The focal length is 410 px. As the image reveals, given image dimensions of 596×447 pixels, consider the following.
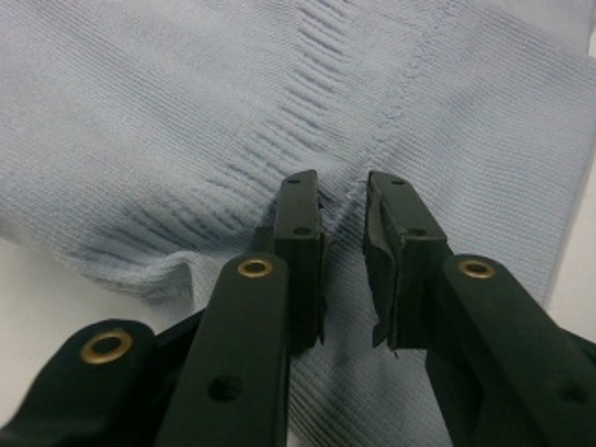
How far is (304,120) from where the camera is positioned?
0.414 ft

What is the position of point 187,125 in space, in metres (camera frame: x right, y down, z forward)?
(-0.033, -0.029, 0.122)

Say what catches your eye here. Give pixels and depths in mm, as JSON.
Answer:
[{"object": "ribbed hem", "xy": [293, 103], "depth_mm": 129}]

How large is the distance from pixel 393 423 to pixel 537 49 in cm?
14.0

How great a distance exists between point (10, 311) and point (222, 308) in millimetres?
79

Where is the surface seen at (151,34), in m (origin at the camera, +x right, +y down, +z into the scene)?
(-0.048, -0.062, 0.134)

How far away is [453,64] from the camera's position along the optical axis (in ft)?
0.462

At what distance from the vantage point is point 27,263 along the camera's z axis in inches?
4.35

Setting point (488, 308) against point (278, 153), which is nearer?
point (488, 308)

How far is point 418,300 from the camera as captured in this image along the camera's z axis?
0.081 metres

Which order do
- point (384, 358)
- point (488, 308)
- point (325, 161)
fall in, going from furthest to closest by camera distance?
point (325, 161) > point (384, 358) > point (488, 308)

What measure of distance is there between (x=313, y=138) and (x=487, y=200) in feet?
0.179

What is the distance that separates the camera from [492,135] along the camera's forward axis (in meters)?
0.129

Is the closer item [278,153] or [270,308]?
[270,308]

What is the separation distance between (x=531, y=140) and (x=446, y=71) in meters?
0.038

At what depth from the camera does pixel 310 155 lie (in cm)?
12.0

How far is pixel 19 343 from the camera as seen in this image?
0.106 m

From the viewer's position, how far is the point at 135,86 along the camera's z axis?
0.413ft
